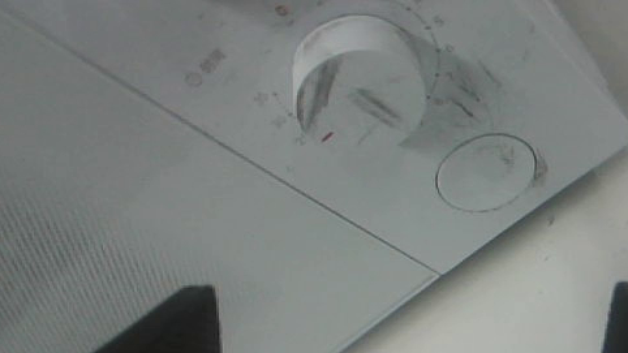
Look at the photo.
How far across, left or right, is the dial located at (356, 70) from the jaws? 0.013 m left.
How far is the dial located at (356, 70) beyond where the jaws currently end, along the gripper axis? 0.067 m.
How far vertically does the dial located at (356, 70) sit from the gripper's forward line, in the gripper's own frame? 0.034 m up.
